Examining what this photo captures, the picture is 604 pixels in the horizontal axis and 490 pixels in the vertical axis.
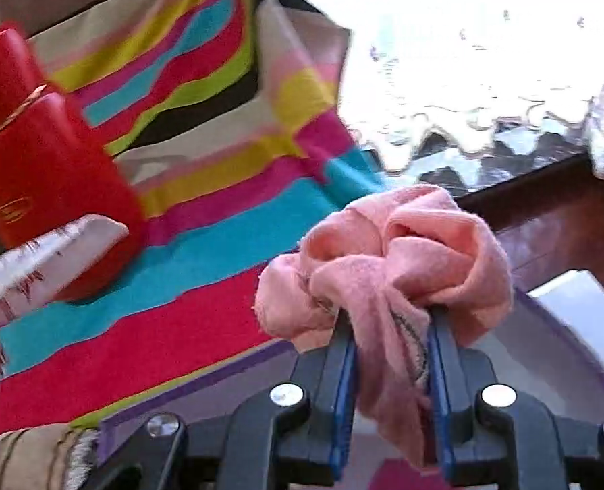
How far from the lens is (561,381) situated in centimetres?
22.8

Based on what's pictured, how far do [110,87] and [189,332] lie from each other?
494mm

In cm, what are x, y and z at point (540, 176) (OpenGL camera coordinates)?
(69.4, 19.5, -106.4)

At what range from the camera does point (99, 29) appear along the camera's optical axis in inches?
22.56

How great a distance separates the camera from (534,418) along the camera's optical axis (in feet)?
0.21

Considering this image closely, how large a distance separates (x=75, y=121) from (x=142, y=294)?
0.15 metres

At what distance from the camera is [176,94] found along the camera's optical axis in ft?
1.66

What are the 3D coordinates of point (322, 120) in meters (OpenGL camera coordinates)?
(0.016, 0.109, -0.358)

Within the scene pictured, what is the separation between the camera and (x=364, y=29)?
722 mm

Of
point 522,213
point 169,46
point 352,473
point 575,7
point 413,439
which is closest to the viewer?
point 413,439

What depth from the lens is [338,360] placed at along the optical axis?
94 mm

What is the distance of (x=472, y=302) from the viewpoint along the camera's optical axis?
0.356 ft

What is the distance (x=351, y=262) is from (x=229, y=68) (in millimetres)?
456

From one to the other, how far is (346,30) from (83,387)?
42.5cm

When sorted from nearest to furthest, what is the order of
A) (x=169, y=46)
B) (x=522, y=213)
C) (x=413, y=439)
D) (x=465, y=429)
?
(x=465, y=429) < (x=413, y=439) < (x=169, y=46) < (x=522, y=213)

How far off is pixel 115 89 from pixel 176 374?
508mm

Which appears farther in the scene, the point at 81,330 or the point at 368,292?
the point at 81,330

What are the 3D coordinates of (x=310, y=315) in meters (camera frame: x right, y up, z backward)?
(0.002, -0.022, -0.132)

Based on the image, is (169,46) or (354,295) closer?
(354,295)

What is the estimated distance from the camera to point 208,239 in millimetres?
349

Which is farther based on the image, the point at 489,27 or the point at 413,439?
the point at 489,27

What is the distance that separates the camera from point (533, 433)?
6.2 cm

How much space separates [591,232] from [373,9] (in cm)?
82.7
